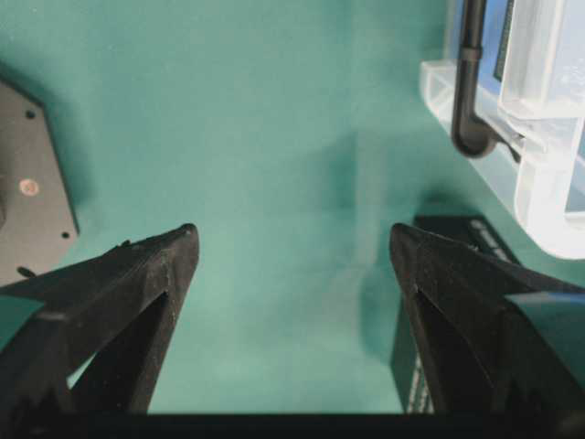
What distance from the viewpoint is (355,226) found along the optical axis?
0.399 m

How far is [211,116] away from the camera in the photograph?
1.160 feet

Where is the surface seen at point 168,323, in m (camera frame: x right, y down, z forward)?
(-0.029, 0.028, 0.149)

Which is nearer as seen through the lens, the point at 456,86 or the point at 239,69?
the point at 456,86

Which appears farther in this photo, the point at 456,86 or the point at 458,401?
the point at 456,86

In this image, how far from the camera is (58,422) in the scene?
0.093m

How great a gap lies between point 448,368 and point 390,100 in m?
0.252

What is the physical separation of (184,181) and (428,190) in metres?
0.161

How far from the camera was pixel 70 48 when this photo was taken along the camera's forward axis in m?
0.328

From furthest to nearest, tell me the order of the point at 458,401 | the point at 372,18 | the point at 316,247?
the point at 316,247, the point at 372,18, the point at 458,401

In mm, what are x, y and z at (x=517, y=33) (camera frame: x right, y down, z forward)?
(80, -62, 196)

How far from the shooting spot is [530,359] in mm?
89

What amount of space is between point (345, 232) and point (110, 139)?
16.6 centimetres

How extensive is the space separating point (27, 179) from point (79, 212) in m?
0.040

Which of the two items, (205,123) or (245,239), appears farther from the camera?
(245,239)

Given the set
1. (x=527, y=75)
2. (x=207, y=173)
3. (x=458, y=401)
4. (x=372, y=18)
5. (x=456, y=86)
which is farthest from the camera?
(x=207, y=173)

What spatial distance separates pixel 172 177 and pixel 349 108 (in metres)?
0.120

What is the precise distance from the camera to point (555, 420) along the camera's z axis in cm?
8.5

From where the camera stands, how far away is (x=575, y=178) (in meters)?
0.273

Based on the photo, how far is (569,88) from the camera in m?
0.193

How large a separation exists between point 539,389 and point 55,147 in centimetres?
32.3

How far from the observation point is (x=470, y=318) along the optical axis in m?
0.109

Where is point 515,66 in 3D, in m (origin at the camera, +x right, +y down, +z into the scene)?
(0.080, -0.051, 0.198)
